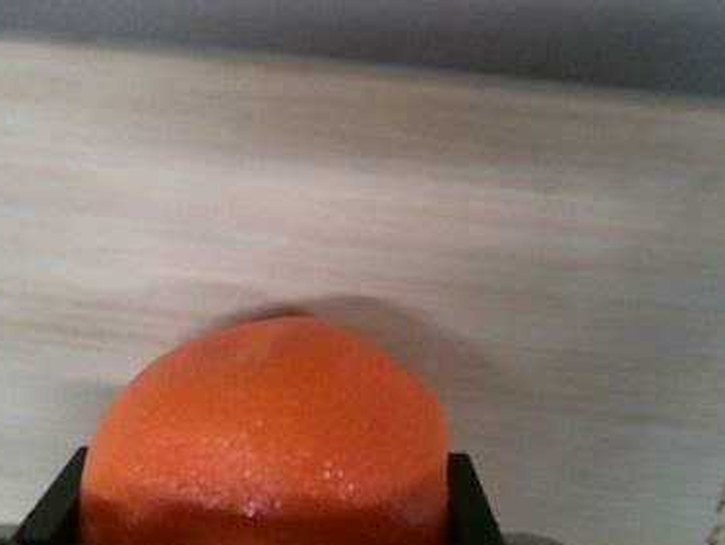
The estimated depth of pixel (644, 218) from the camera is 16.0 centimeters.
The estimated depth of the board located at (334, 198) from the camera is 15.9 centimeters.
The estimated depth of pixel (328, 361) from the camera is 14.2 centimeters.
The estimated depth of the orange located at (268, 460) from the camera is 12.7 centimeters.
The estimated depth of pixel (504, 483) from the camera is 18.5 centimeters.
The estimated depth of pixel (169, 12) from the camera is 15.7 centimeters.
